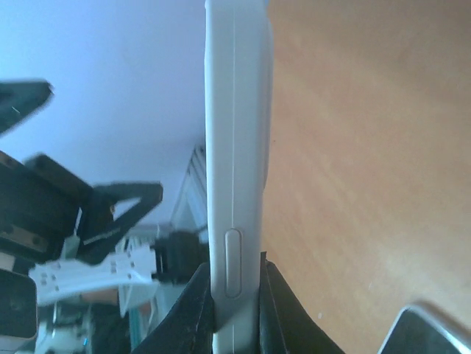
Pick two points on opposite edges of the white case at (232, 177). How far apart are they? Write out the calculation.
Actual size: about 1.3 cm
Endpoints: (207, 177), (266, 177)
Size in the image = 266 - 207 = 59 px
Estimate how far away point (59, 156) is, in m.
0.642
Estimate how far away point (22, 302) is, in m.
0.172
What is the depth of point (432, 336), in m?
0.245
